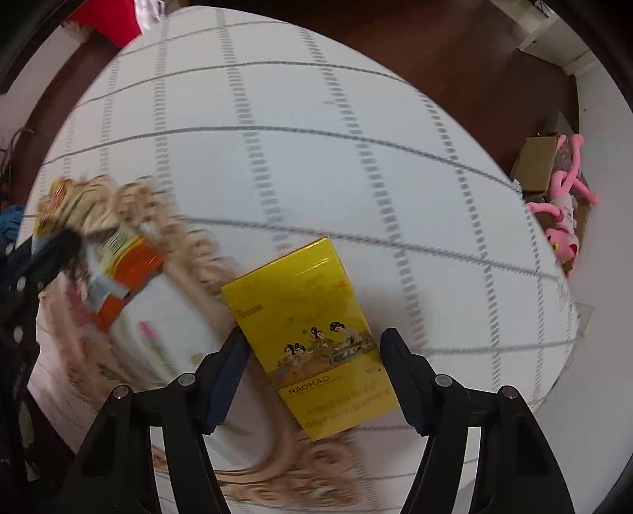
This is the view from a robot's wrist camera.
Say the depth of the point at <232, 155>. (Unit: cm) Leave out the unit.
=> 13.2
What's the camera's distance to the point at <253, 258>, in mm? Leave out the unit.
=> 137
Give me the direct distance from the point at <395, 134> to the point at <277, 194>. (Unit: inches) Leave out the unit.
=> 3.3
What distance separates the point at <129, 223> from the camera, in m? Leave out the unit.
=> 0.131
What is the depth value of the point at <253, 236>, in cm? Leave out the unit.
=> 13.6
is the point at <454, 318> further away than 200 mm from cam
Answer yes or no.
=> No
